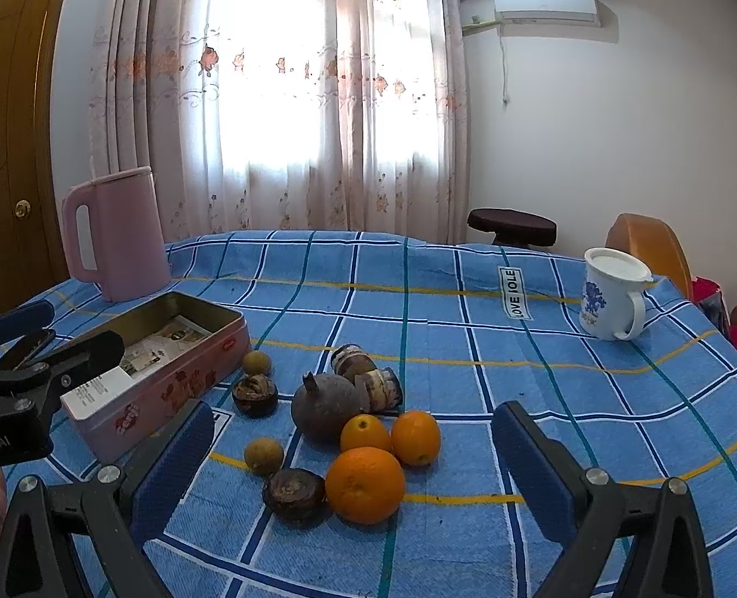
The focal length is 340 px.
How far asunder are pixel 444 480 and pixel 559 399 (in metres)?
0.142

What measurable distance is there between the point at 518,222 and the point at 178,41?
203.6 centimetres

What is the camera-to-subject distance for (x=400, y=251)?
49.4 cm

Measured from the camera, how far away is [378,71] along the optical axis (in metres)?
1.512

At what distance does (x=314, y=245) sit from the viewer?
52.5 centimetres

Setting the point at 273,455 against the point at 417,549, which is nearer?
the point at 417,549

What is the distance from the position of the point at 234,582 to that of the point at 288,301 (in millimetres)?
365

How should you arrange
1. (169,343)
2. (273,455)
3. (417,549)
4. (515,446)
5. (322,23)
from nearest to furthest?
(515,446), (417,549), (273,455), (169,343), (322,23)

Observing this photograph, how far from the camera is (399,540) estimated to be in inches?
6.16

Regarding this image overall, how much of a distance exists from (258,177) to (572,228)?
6.868ft

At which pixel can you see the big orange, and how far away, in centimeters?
(364, 485), 15.9 centimeters

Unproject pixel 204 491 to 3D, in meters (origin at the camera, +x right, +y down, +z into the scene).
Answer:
(-0.108, 0.129, 0.178)

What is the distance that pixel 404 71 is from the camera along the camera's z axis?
5.466ft

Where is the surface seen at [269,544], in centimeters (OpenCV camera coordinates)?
(-5.5, 14.1, 14.9)

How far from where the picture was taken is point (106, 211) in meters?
0.395

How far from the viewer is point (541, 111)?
193.0cm

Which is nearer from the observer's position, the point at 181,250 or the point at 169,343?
the point at 169,343

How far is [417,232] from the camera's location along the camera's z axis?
2221 mm

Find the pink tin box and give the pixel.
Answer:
[156, 367]
